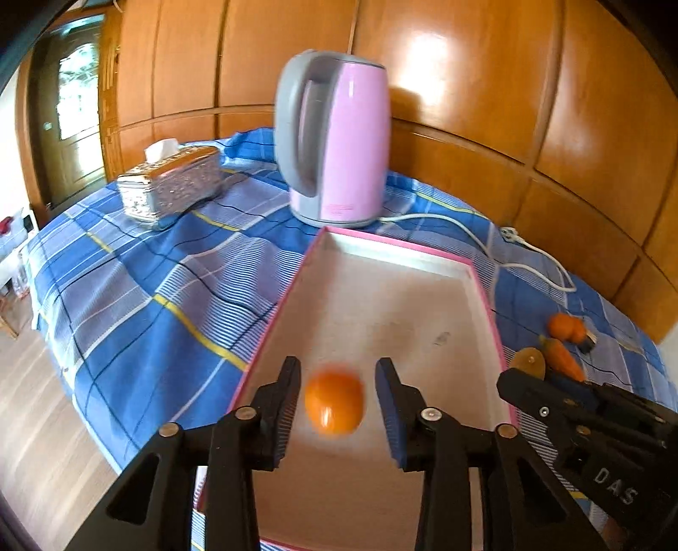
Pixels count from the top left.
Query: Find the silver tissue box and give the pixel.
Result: 169,186
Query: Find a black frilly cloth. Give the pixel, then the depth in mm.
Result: The camera can't see the black frilly cloth from here.
